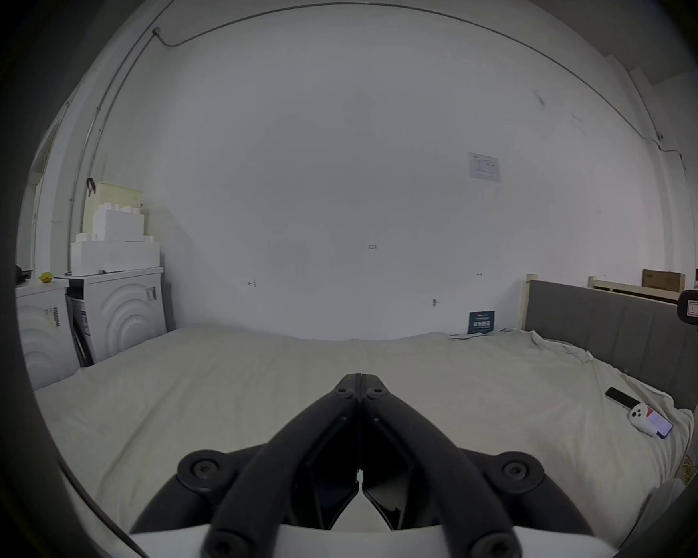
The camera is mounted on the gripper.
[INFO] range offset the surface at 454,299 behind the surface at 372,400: 106.9 centimeters
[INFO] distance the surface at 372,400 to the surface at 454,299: 121.1 centimeters
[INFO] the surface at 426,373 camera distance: 72.0 centimeters
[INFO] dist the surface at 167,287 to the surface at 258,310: 70.4 centimeters
